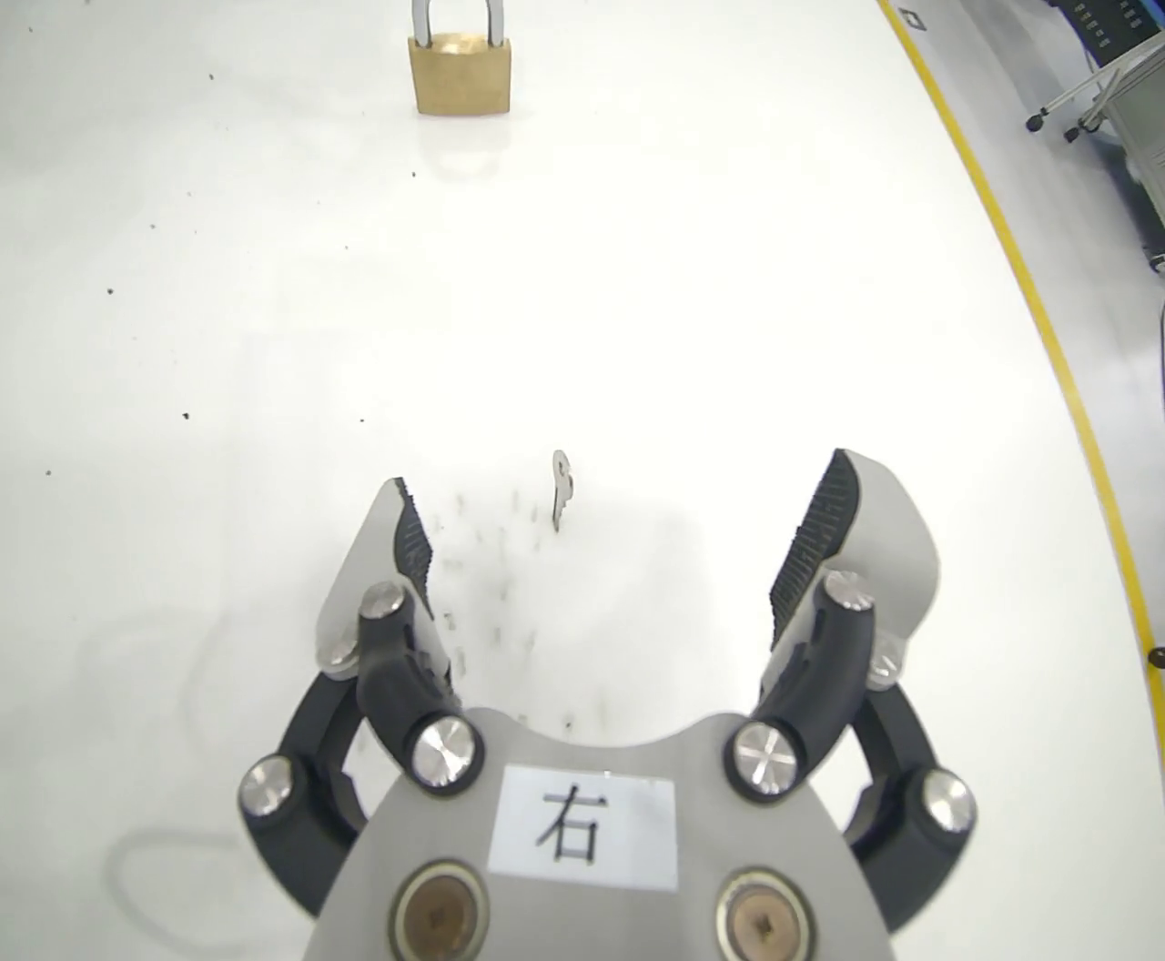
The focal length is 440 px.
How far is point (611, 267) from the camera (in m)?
0.210
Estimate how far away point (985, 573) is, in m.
0.218
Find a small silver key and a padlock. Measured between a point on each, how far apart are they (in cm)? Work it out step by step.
Small silver key: pixel (562, 487), depth ≈ 18.2 cm
Padlock: pixel (461, 67), depth ≈ 18.6 cm
Offset in the image plane ≈ 19.3 cm
Depth offset = 18.6 - 18.2 = 0.4 cm
Total distance = √(offset in the image plane² + depth offset²) = √(19.3² + 0.4²) = 19.3 cm
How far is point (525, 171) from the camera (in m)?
0.211
